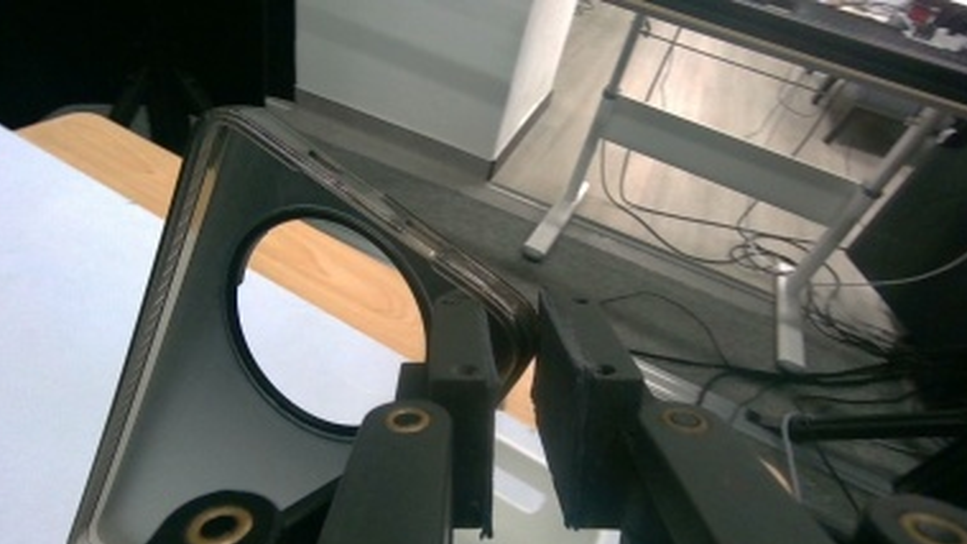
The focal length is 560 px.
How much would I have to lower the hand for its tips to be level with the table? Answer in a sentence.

The tool tip's height over the table is 9.8in.

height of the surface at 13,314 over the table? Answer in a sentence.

Measured up from the table, the surface at 13,314 is at 0.0in.

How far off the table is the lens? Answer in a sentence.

The camera is 13.0in above the table.

